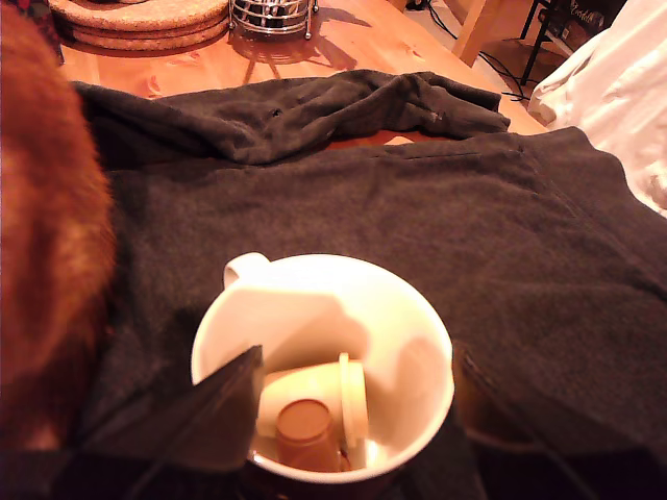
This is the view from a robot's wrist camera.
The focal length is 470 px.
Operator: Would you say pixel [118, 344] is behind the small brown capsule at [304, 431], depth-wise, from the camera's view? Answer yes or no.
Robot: Yes.
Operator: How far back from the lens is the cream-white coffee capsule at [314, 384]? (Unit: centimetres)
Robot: 17.6cm.
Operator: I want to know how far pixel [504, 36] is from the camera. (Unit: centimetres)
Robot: 251.1cm.
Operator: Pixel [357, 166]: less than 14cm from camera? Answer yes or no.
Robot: No.
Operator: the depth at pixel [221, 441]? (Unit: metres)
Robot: 0.097m.
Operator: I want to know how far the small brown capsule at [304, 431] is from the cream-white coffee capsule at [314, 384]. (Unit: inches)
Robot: 0.9in.
